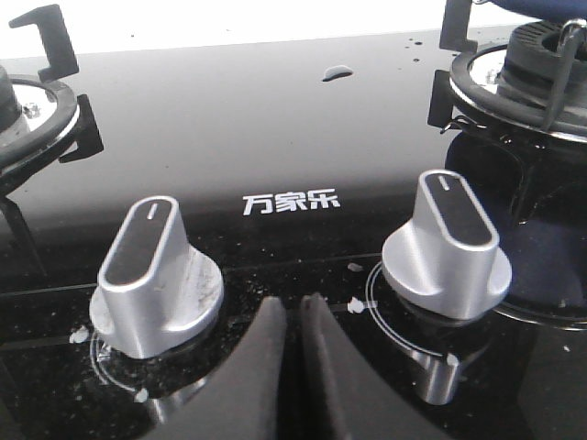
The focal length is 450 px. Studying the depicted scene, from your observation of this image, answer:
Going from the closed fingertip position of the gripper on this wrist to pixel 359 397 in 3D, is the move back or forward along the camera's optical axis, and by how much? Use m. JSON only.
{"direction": "back", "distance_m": 0.045}

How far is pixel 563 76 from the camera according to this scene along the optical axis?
0.242m

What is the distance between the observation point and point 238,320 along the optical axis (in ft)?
0.536

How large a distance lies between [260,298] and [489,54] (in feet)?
0.945

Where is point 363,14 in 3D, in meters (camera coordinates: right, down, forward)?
(0.081, -0.219, 0.530)

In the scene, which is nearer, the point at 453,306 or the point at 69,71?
the point at 453,306

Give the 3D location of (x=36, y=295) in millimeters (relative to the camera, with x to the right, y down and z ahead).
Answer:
(-101, 37, 179)

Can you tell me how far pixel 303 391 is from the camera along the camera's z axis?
0.099m

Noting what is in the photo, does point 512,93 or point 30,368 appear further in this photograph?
point 512,93

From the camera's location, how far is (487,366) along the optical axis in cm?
14.4

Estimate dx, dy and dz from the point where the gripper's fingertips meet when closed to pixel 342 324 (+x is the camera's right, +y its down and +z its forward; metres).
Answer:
(0.017, 0.010, 0.043)

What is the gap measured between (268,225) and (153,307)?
0.086 m

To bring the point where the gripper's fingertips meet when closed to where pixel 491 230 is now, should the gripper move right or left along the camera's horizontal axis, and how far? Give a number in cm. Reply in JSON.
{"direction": "right", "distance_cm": 5.8}

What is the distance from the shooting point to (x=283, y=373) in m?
0.094

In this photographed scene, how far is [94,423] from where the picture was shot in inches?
5.30

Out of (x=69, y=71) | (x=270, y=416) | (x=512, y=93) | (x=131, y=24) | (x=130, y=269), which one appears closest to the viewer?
(x=270, y=416)

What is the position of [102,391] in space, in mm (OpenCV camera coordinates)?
(-60, 59, 143)

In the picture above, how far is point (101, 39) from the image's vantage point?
0.500 meters

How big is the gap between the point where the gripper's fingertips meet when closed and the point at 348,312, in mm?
52

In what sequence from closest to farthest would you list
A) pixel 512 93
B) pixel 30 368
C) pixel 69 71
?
pixel 30 368 → pixel 512 93 → pixel 69 71

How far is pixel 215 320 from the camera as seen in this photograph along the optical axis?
149 mm

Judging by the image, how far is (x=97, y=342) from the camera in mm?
158

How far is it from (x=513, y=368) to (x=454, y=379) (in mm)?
20

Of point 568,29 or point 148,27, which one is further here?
point 148,27

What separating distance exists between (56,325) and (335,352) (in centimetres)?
12.4

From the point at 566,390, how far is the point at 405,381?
0.047 m

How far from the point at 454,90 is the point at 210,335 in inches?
9.66
